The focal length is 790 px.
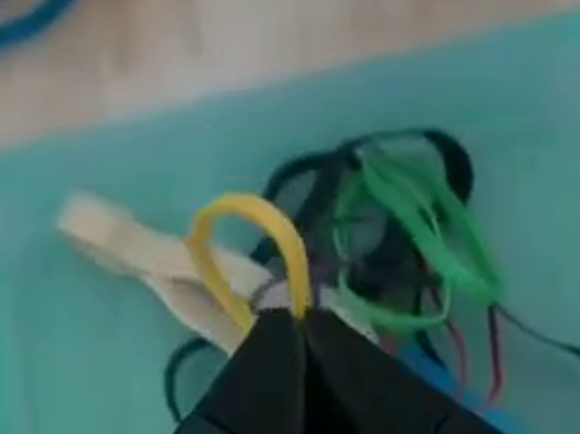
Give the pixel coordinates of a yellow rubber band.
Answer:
[248, 233]

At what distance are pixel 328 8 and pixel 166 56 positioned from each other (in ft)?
0.248

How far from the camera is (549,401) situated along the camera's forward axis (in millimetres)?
288

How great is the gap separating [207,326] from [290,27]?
14.5cm

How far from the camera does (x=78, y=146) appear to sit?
1.089 ft

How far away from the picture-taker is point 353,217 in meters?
0.297

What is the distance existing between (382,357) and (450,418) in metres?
0.016

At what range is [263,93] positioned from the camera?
33.6 centimetres

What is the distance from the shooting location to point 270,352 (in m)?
0.090

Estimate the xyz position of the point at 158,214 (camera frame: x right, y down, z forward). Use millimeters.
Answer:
(-55, -1, 322)

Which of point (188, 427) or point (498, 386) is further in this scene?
point (498, 386)

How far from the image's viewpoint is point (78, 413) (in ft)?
0.975

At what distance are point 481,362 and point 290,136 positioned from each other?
11.4 centimetres

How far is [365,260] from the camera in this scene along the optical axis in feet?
0.913

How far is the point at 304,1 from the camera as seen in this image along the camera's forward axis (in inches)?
13.87

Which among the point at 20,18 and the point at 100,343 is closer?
the point at 100,343

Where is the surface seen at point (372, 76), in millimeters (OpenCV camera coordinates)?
(33, -59, 331)

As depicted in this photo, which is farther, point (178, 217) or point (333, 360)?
point (178, 217)
